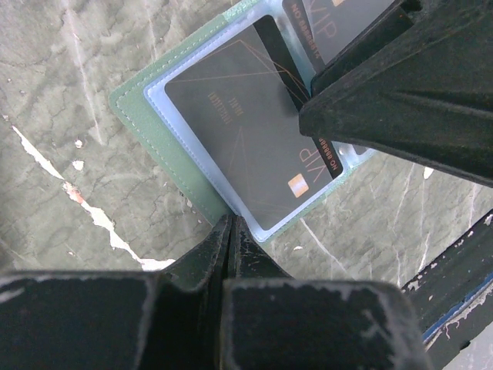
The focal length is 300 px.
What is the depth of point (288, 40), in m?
0.129
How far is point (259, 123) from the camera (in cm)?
13.6
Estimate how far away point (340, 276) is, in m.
0.195
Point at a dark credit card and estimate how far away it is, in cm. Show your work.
Location: (240, 98)
Edge pixels: (215, 50), (313, 194)
Span in pixels = sqrt((313 - 215)^2 + (194 - 50)^2) = 174 px
Real span: about 8.3 cm
Depth = focal length * real span / span in pixels = 300 * 8.3 / 174 = 14.3 cm
